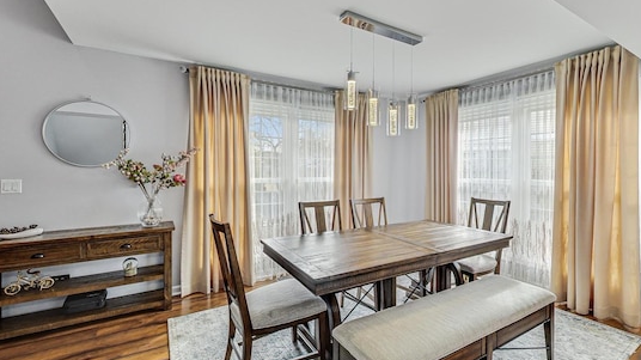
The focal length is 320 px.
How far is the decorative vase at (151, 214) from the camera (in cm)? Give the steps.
Edges: (151, 198), (150, 227)
Real size ≈ 27.1 cm
Size in pixels = √((151 - 150)² + (227 - 198)²) = 29 px
Distance from the camera = focal length × real size / size in pixels = 320 × 27.1 / 29 = 299.0 cm
